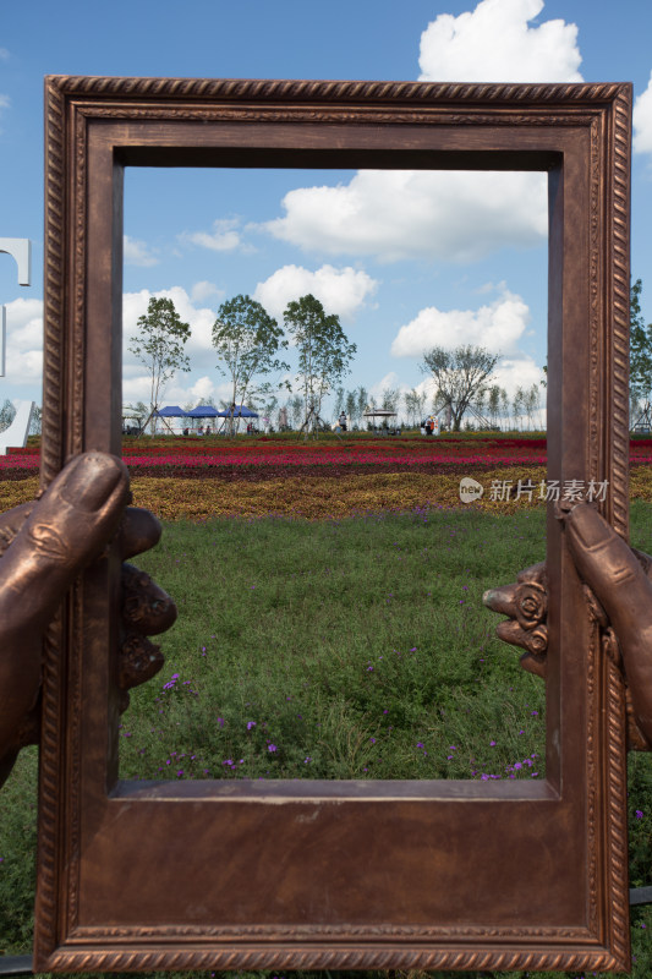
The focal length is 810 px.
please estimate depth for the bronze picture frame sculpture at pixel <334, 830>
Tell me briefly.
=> Its depth is about 1.64 m.
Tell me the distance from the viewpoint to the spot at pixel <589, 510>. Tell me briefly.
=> 1.61 m or so.
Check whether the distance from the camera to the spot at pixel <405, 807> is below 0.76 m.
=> no
